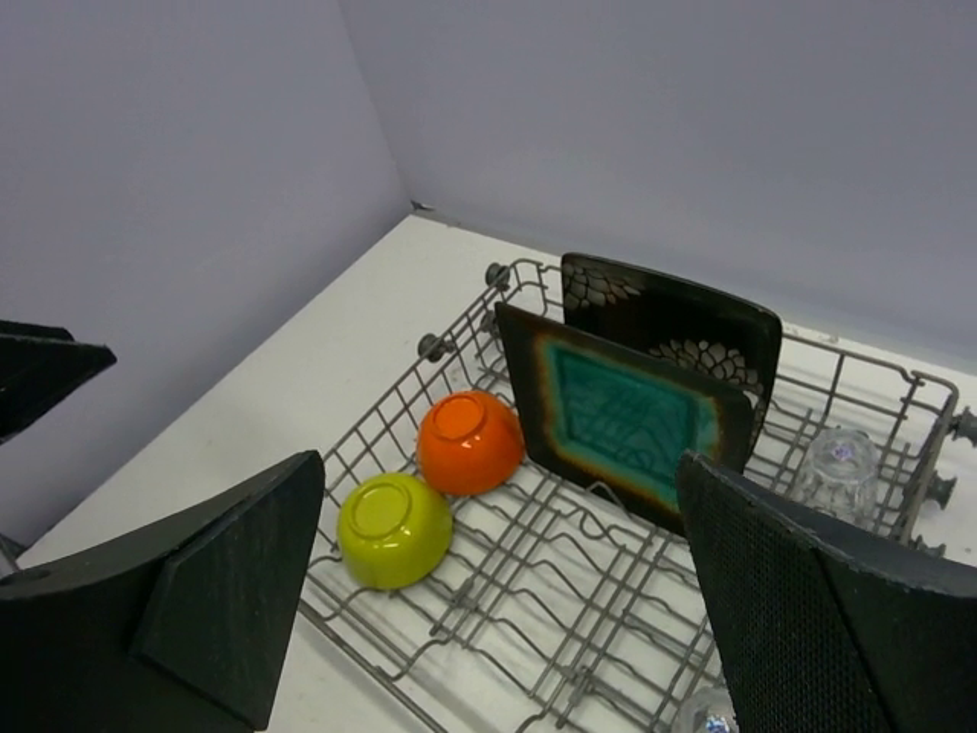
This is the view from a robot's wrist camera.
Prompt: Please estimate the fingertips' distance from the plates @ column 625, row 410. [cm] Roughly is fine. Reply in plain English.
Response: Distance from the fingertips to the plates @ column 625, row 410: 33 cm.

